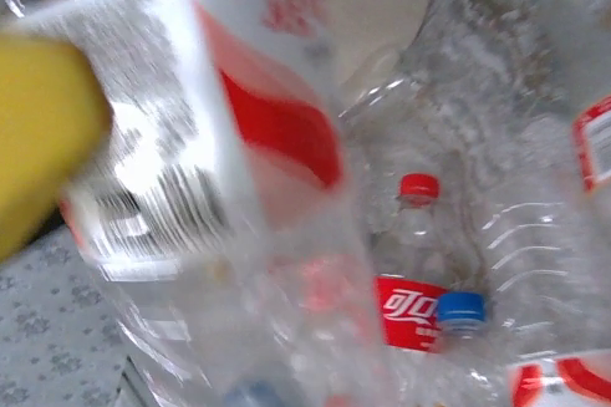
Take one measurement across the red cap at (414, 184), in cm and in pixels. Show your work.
True size ≈ 2.7 cm
Edge pixels: (401, 184), (438, 185)
Size in the image = sqrt((438 - 401)^2 + (185 - 184)^2) = 37 px
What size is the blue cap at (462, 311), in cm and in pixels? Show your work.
True size ≈ 2.9 cm
Edge pixels: (438, 311), (484, 311)
Size in the image = 484 - 438 = 46 px
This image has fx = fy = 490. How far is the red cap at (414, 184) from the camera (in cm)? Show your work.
Depth = focal length * true size / size in the image = 490 * 2.7 / 37 = 35.8 cm
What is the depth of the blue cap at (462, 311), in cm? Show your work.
Depth = focal length * true size / size in the image = 490 * 2.9 / 46 = 30.9 cm
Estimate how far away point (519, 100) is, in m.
0.36
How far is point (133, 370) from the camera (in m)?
0.82
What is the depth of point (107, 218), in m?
0.09
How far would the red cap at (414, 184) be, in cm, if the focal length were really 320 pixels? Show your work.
Depth = focal length * true size / size in the image = 320 * 2.7 / 37 = 23.4 cm
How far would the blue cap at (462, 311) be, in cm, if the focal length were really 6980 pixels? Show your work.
Depth = focal length * true size / size in the image = 6980 * 2.9 / 46 = 440.0 cm
